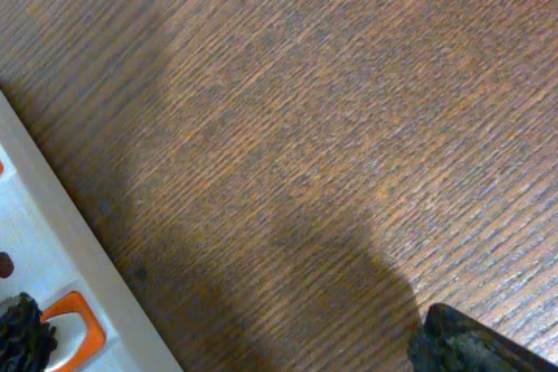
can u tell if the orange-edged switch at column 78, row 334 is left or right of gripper Left
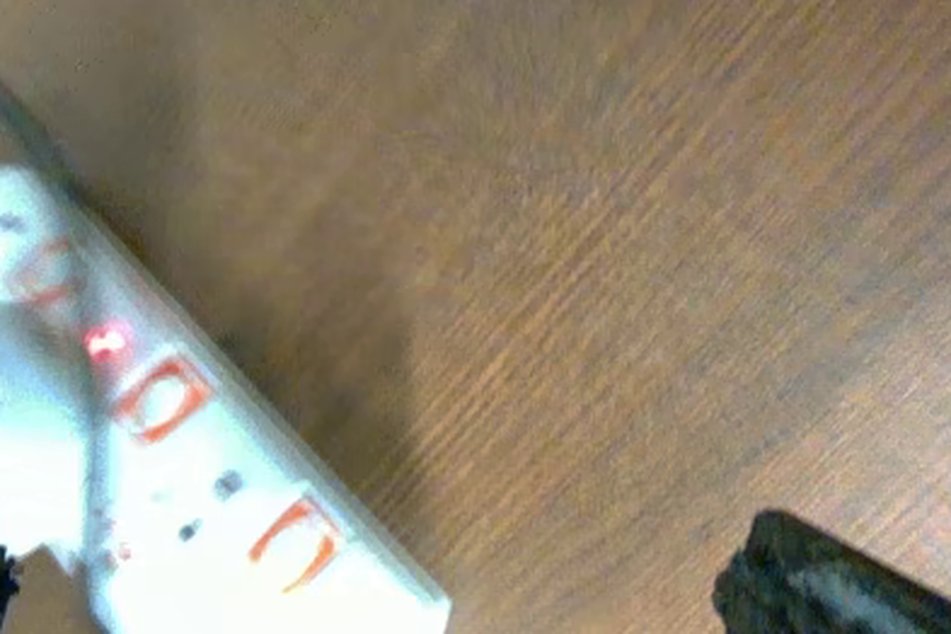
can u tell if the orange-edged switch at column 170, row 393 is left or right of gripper Left
